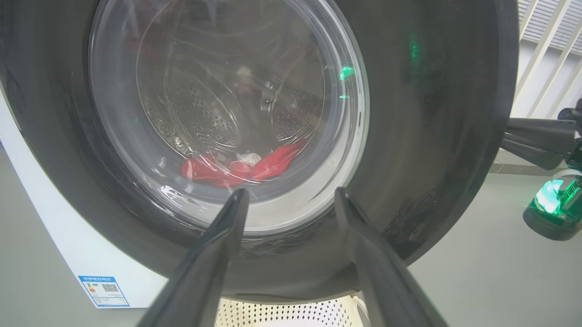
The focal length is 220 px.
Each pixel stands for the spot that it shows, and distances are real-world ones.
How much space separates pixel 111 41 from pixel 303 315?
1.986ft

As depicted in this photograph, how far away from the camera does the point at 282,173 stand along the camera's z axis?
1.273 feet

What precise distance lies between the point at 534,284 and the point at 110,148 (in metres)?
1.20

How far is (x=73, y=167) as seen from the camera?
265 mm

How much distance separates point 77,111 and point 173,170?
14.2 centimetres

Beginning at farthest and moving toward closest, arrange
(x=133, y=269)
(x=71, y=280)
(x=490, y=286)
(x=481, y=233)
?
(x=481, y=233) → (x=490, y=286) → (x=71, y=280) → (x=133, y=269)

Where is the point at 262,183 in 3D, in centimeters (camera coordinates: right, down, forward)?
(-5.2, 1.3, 39.1)

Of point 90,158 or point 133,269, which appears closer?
point 90,158

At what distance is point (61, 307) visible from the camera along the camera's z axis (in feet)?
1.56

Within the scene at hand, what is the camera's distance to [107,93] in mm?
278

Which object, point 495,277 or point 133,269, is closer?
point 133,269

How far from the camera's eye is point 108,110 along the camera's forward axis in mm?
287

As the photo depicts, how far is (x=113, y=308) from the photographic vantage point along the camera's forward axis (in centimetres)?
47.2

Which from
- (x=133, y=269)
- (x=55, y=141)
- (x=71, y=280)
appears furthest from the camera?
(x=71, y=280)

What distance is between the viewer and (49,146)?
0.24 metres

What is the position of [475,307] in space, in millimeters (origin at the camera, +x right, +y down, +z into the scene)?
(517, 373, 602)

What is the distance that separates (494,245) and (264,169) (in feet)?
3.26

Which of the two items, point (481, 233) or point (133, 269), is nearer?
point (133, 269)

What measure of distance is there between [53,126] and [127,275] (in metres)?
0.32

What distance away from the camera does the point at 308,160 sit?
1.195 feet

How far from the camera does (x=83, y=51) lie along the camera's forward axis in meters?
0.24

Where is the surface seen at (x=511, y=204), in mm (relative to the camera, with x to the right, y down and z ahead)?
(1153, 149, 1120)

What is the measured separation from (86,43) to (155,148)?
15.5 centimetres
